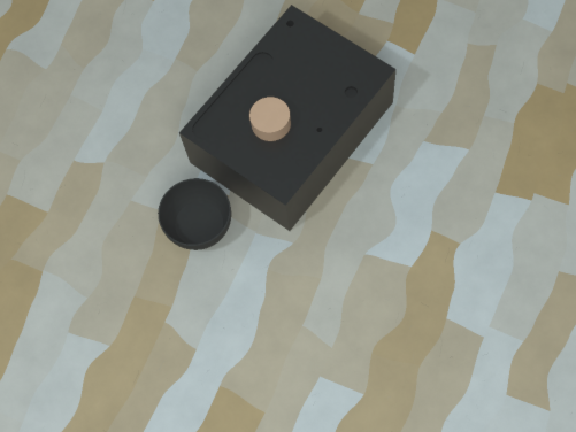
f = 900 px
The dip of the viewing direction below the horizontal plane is 67°.
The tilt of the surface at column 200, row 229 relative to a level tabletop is 0°.
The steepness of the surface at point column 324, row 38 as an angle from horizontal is 0°.
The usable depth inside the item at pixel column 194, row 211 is 4 centimeters.
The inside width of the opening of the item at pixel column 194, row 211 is 8 centimeters.
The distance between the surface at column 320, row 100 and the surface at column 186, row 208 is 20 centimeters.
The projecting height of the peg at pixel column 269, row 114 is 2 centimeters.
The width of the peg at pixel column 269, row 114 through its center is 4 centimeters.
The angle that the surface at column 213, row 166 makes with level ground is 90°.
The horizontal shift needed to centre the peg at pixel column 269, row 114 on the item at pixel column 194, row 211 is 13 centimeters.
